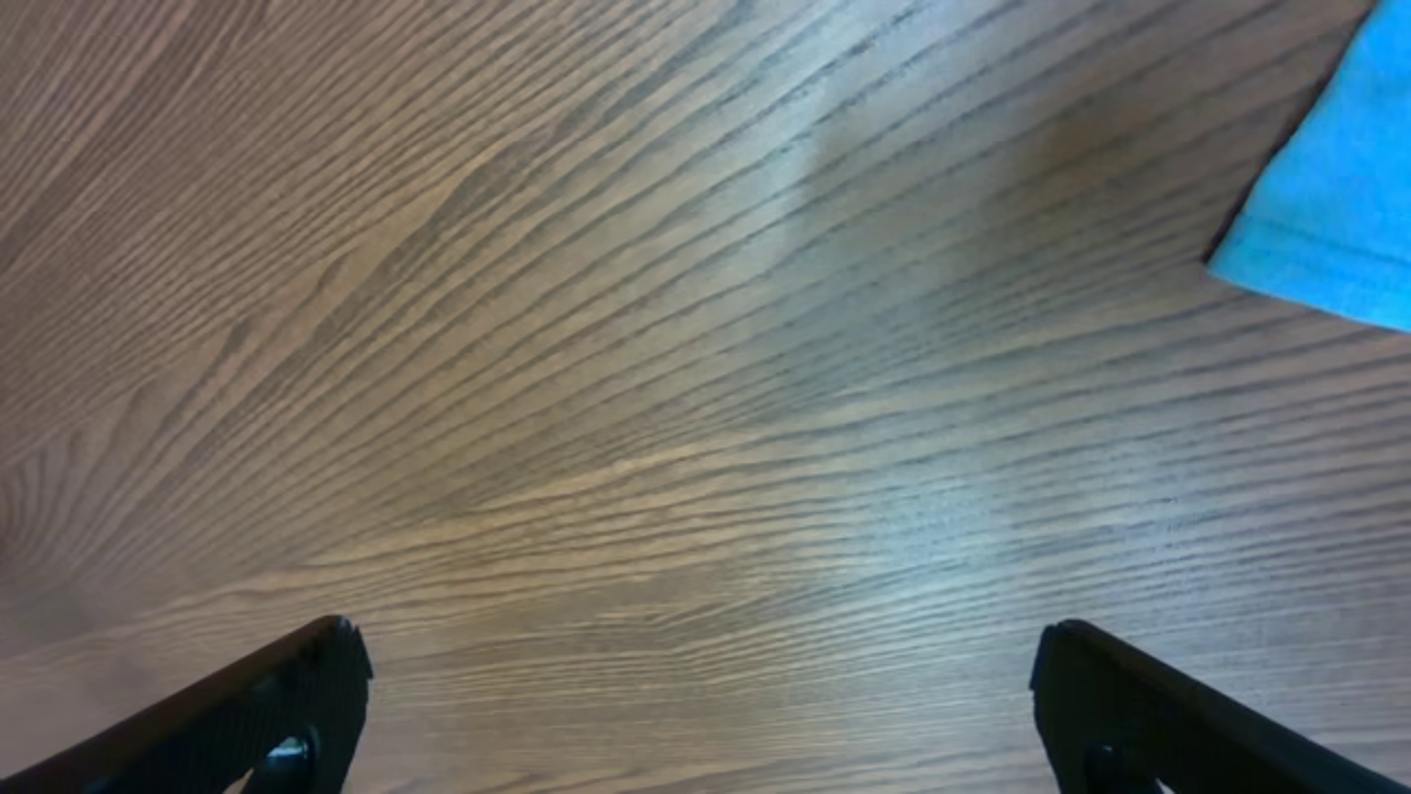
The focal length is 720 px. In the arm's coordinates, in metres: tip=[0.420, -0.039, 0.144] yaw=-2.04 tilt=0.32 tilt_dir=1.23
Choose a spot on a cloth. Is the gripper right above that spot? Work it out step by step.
Cloth: at (1315, 250)
Going straight down, the gripper lands at: (854, 298)
Error right in the image ~ 0.113 m
Error up in the image ~ 0.027 m
Image right, in the arm's axes = (cos(yaw), sin(yaw)) = (cos(-2.04), sin(-2.04)) = (-0.452, -0.892)
Image up, in the arm's axes = (-sin(yaw), cos(yaw)) = (0.892, -0.452)
Move = error right * image right + error up * image up = 0.113 * (-0.452, -0.892) + 0.027 * (0.892, -0.452) = (-0.027, -0.113) m
New position = tip + move = (0.420, -0.039) + (-0.027, -0.113) = (0.393, -0.152) m
Length of the move = sqrt((-0.027)**2 + (-0.113)**2) = 0.116 m
Lined up (within 0.02 m)? 0.116 >= 0.02, so no
